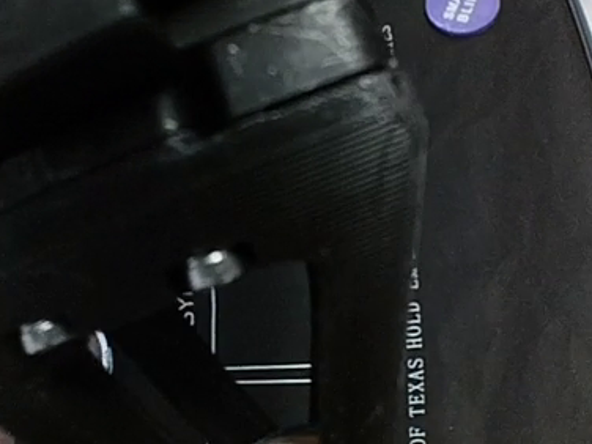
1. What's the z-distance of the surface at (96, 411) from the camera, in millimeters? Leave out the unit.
60
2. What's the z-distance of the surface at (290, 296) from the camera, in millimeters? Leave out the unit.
280
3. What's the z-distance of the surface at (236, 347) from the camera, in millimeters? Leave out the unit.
281
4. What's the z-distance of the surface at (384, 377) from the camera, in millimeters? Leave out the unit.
59
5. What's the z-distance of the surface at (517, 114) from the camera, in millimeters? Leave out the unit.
268
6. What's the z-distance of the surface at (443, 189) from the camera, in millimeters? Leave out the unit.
270
